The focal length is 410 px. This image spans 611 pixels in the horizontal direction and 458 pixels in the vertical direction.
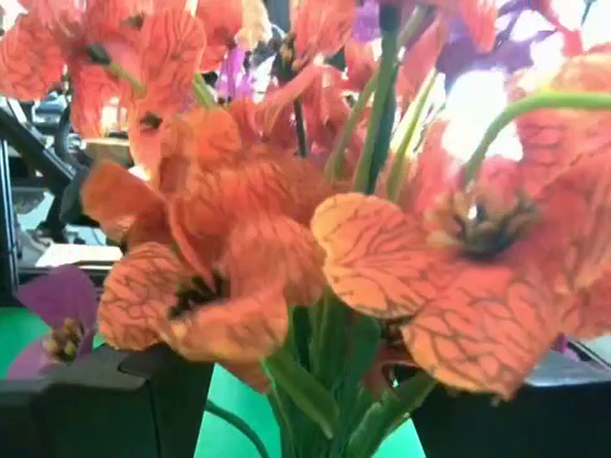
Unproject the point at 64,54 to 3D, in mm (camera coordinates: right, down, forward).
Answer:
(-54, -39, 87)

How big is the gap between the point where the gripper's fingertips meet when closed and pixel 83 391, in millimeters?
73

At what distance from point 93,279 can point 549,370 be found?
0.562 m

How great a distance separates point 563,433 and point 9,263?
56.0cm

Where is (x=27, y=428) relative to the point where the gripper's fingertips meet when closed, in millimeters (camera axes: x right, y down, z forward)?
(-24, -1, -77)

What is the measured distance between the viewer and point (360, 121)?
0.084 m

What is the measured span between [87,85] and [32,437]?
8.0 cm

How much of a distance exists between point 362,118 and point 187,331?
53 millimetres

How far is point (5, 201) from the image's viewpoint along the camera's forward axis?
0.437m

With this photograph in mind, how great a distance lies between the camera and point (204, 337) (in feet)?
0.224

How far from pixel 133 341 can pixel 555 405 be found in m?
0.061

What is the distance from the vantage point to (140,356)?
0.064 meters

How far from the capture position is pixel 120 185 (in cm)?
8.4

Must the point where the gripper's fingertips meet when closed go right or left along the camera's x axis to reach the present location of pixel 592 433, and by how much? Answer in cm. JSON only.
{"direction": "right", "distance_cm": 3.1}

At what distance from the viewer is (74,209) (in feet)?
0.830

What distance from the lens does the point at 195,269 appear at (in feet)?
0.248

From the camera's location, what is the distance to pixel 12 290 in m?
0.468

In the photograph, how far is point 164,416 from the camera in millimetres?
63

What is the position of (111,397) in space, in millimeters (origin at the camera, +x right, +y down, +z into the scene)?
(-23, 20, 48)

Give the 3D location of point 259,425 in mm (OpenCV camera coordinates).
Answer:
(-42, 177, 369)

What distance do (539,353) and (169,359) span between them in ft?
0.184
